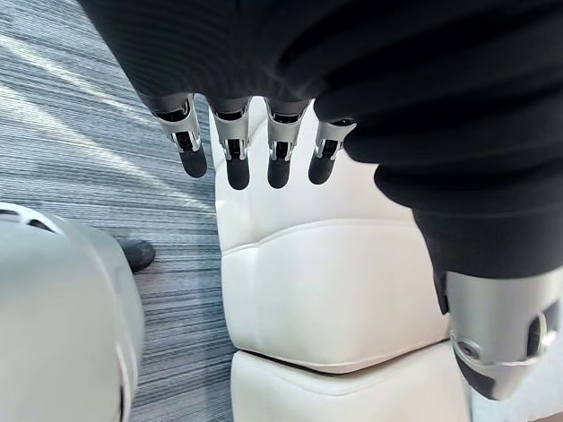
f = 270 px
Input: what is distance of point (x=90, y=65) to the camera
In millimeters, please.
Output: 611 mm
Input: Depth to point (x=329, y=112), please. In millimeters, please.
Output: 69 mm
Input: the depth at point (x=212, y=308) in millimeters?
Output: 611 mm
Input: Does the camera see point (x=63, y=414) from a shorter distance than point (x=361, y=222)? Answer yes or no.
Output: Yes
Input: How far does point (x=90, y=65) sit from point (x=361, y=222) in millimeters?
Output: 664 mm
